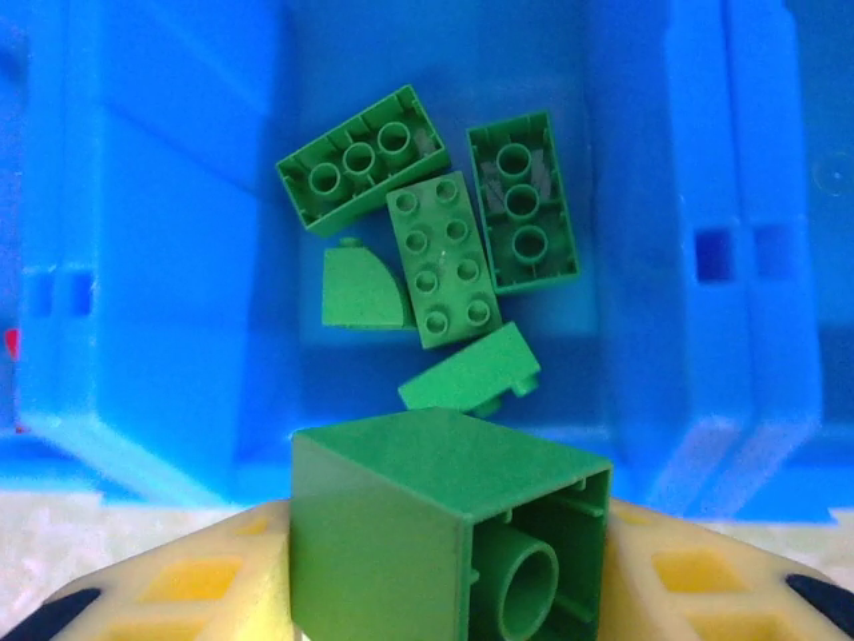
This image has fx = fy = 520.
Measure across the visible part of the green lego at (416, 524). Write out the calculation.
Actual span ≈ 4.7 cm
Endpoints: (291, 524), (605, 524)
Span in the image = 605 - 291 = 314 px
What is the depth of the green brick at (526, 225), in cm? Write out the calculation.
Actual span ≈ 6.5 cm
Endpoints: (507, 121), (538, 288)
Span in the image = sqrt((538 - 507)^2 + (288 - 121)^2) = 170 px
Distance = focal length * actual span / span in the image = 520 * 6.5 / 170 = 19.9 cm
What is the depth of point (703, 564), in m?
0.070
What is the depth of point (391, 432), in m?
0.085
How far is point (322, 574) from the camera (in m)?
0.076
